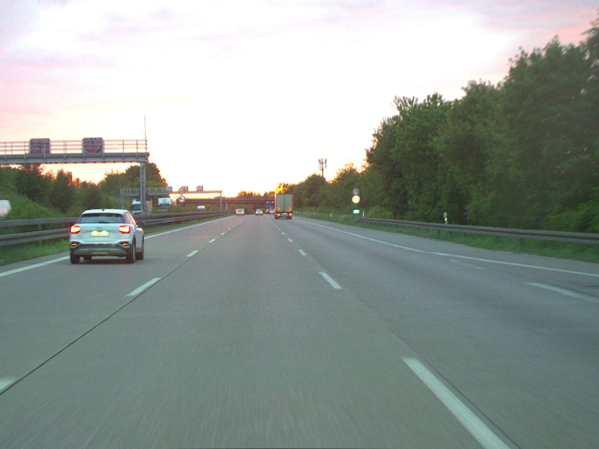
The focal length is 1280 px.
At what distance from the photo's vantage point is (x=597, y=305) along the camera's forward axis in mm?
21023

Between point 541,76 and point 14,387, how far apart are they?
1943 inches

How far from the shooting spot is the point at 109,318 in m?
17.9

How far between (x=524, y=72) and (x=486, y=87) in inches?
810

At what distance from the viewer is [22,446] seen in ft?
27.5

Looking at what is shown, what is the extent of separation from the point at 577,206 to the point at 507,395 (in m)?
48.2

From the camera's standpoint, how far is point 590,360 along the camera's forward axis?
13.3 m

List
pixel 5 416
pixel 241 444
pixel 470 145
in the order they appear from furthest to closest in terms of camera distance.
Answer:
pixel 470 145 → pixel 5 416 → pixel 241 444

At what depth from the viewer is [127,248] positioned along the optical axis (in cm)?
3261

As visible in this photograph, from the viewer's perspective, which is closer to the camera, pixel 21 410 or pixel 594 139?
pixel 21 410

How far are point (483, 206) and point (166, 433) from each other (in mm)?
64479

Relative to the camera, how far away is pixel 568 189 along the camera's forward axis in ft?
195

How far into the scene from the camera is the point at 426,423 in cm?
918

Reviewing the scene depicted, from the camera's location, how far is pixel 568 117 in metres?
56.5

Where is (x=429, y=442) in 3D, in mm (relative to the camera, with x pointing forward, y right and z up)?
(8489, 861, -1432)

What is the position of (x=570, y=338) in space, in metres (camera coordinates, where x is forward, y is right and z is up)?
(15.50, 3.26, -1.36)

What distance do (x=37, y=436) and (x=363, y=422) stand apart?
2.28m

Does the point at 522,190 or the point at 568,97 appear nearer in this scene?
the point at 568,97

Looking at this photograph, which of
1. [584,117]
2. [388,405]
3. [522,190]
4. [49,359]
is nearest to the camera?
[388,405]

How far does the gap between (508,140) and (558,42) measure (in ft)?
39.2

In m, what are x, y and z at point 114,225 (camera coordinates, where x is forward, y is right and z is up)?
(32.52, -4.70, -0.03)

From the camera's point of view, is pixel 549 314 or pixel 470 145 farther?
pixel 470 145

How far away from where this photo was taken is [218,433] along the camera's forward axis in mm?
8768
